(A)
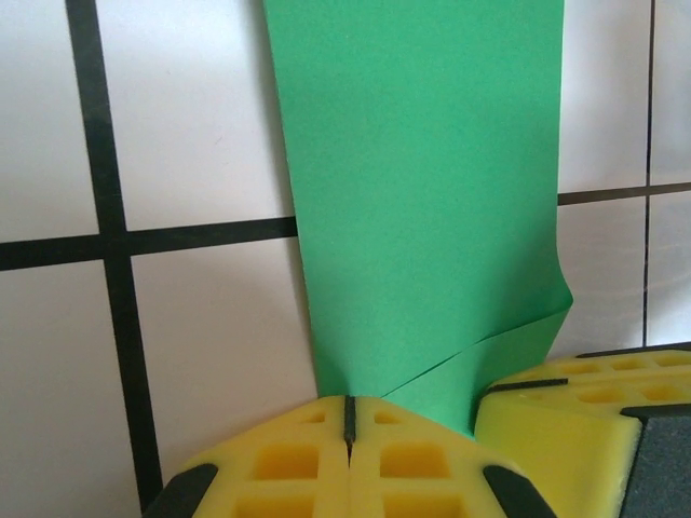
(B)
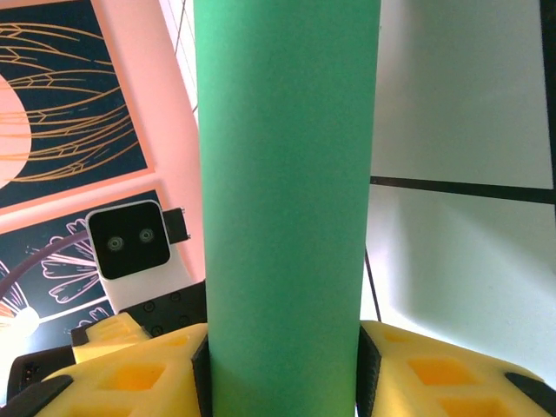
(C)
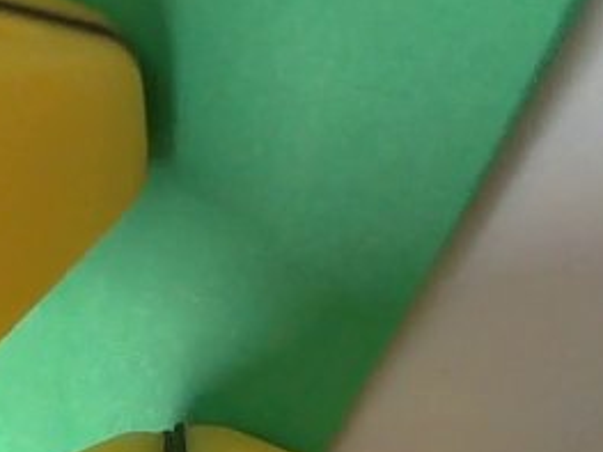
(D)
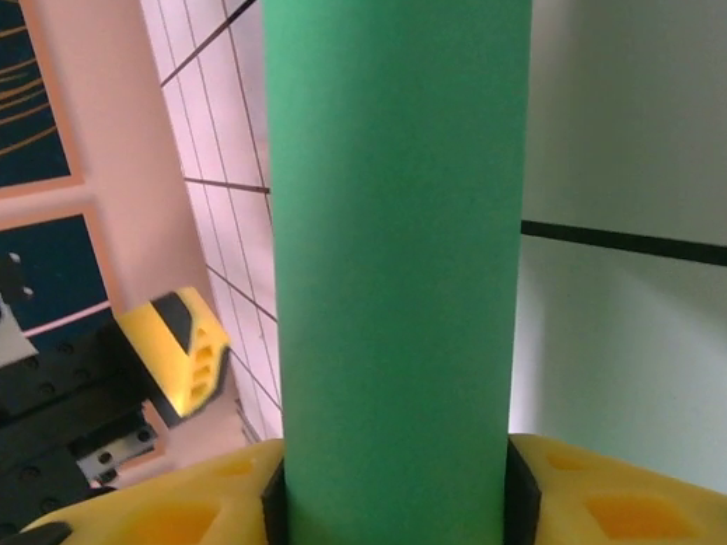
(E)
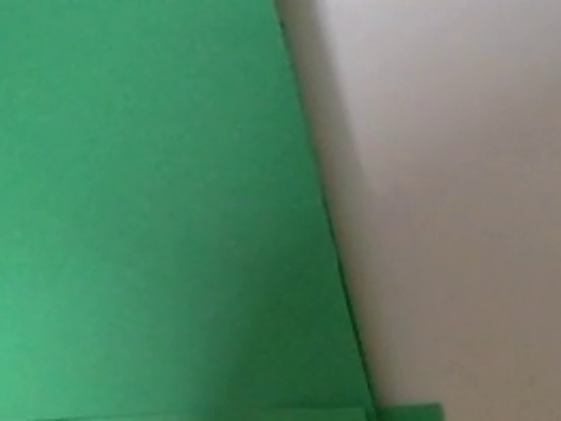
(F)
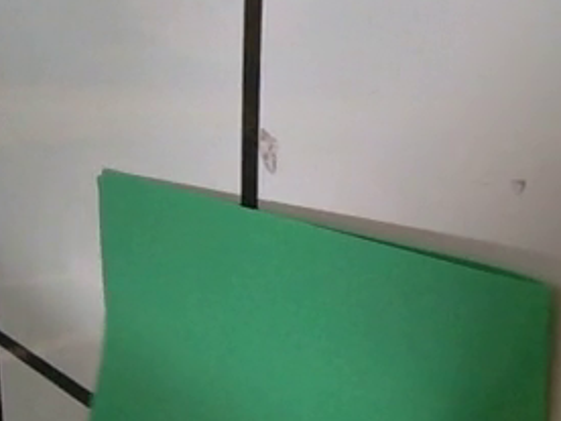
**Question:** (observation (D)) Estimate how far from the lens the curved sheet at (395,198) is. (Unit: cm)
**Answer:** about 6.1 cm

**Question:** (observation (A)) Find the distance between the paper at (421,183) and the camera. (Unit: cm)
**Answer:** about 10.2 cm

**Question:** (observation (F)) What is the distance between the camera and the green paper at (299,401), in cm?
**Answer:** about 11.0 cm

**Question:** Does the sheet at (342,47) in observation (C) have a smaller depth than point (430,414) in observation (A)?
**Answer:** yes

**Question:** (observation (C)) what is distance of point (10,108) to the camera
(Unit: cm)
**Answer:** about 6.7 cm

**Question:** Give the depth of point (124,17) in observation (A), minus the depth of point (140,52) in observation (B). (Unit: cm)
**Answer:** -55.4 cm

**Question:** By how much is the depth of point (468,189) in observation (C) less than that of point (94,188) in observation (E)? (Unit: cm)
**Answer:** 2.6 cm

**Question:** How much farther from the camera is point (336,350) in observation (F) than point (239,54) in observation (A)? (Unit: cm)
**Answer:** 2.6 cm

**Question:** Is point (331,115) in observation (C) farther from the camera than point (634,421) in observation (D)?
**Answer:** no

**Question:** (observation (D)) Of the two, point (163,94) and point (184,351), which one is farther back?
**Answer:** point (163,94)

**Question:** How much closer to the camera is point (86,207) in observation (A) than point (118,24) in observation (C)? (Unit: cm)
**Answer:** 2.2 cm

